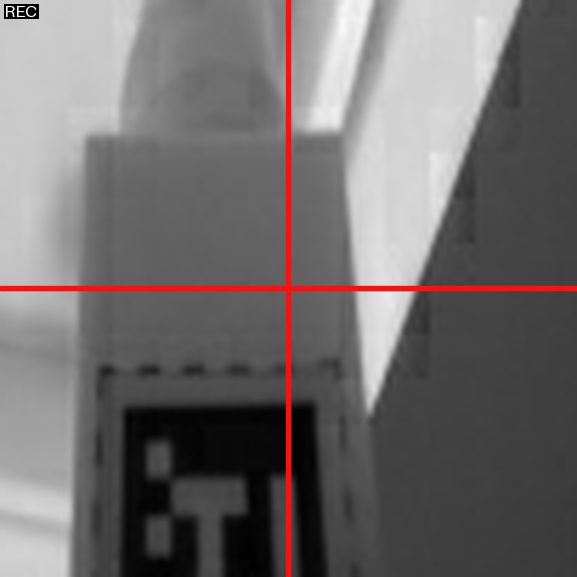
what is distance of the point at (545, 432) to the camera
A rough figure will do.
About 265 mm
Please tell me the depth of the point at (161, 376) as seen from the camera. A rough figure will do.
About 85 mm
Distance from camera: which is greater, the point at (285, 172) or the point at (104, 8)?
The point at (104, 8)
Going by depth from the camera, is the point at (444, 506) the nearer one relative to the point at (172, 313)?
No
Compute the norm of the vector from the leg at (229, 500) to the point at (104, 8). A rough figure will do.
About 124 mm
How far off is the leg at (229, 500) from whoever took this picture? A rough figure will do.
About 82 mm
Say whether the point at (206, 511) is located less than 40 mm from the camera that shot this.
No
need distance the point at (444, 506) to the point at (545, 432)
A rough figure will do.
About 31 mm
